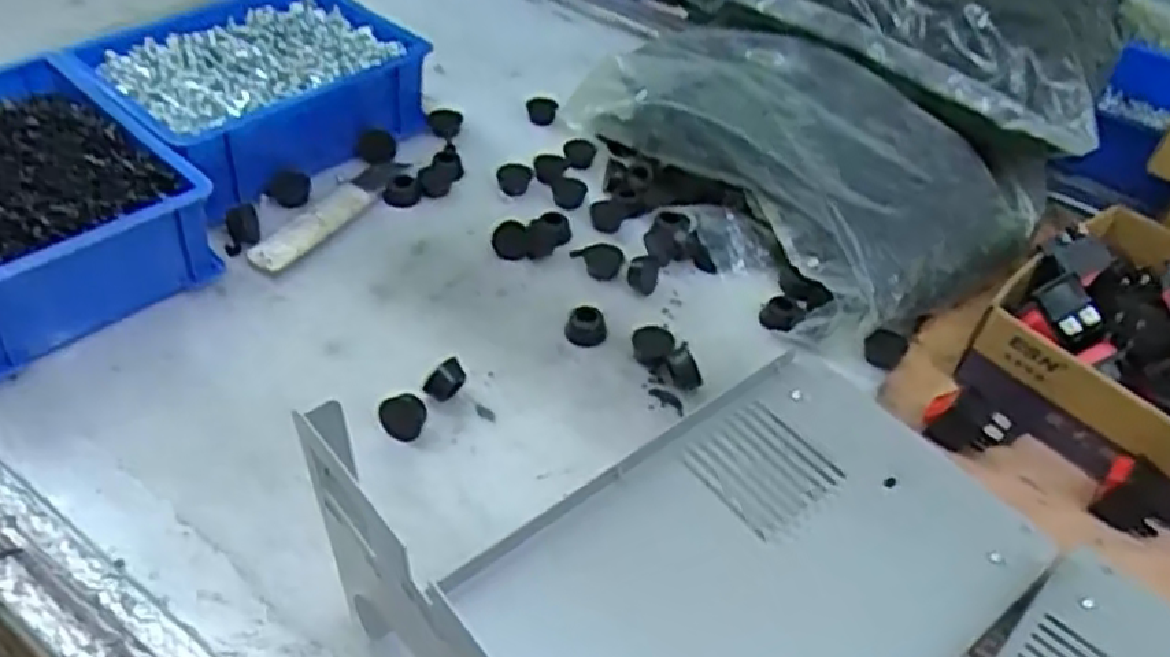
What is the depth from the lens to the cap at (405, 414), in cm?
47.3
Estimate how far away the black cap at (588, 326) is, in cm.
53.4
